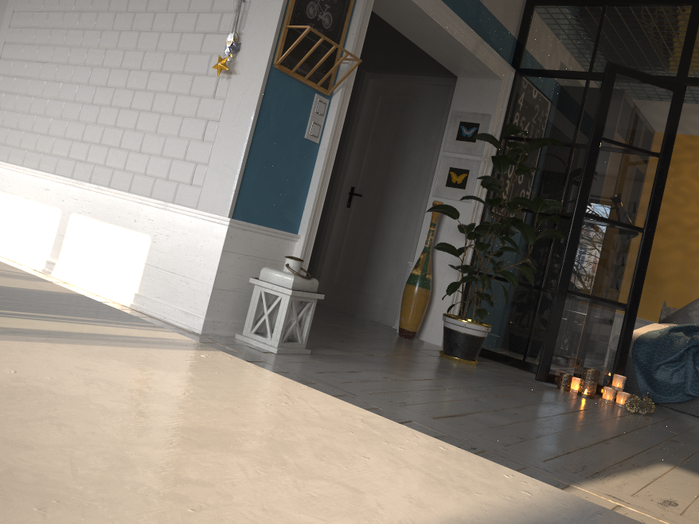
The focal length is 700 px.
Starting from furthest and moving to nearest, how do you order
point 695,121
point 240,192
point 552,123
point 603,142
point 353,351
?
point 695,121
point 552,123
point 603,142
point 353,351
point 240,192

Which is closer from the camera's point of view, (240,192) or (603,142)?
(240,192)

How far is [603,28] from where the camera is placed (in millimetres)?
5415

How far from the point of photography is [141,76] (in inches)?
160

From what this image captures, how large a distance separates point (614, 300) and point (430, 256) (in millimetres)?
1409

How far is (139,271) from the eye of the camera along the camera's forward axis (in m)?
3.88

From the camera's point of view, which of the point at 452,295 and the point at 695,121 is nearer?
the point at 452,295

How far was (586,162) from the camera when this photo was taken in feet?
16.1

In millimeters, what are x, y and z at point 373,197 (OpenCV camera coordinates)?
(232, -620, 6694)

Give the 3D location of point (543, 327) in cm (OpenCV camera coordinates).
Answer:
(148, 50, 544)

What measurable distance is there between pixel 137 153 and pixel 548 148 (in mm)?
3222

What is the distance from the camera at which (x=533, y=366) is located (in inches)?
214

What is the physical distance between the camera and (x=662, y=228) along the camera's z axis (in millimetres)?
7523

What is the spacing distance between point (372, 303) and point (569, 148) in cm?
225

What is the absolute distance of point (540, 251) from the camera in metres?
5.51

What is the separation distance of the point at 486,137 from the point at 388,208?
1651 mm

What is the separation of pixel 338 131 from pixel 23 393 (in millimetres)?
3851

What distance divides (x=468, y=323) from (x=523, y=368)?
0.84m

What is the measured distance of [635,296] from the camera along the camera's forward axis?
5056 millimetres

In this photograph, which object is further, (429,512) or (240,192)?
(240,192)

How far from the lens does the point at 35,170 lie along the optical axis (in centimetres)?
453

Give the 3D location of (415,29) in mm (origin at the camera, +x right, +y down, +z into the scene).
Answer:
(477, -1666, 4927)

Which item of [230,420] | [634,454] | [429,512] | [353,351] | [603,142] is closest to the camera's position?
[429,512]
